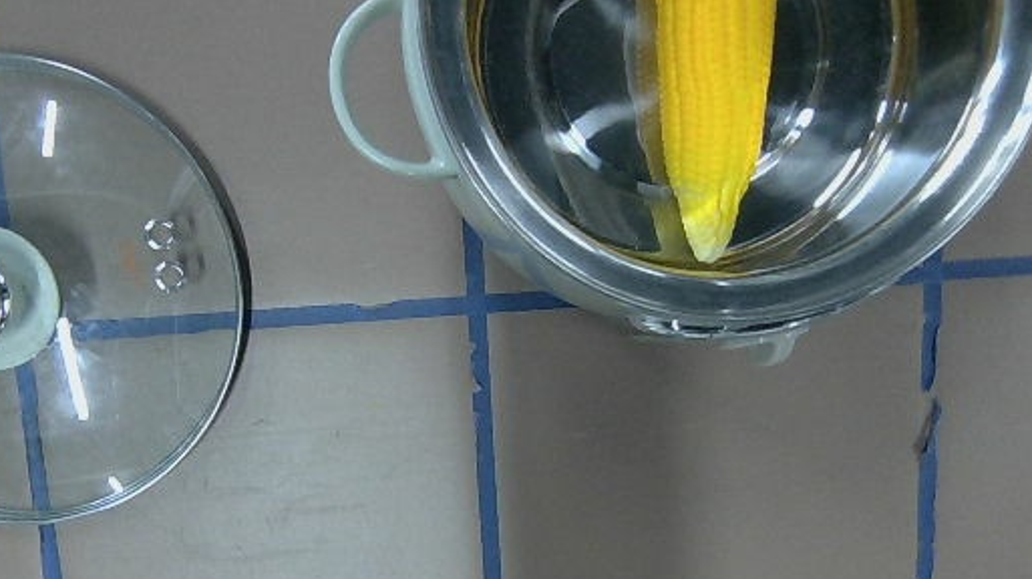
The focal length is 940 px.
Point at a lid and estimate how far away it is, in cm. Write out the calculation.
Location: (35, 292)
Endpoints: (31, 57), (31, 521)
Span in pixels = 521 - 57 = 464 px
True span ≈ 24.0 cm
Distance from the camera = focal length · true span / span in pixels = 940 · 24.0 / 464 = 48.6 cm
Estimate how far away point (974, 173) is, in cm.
35.7
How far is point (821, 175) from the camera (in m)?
0.425
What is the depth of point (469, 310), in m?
0.494
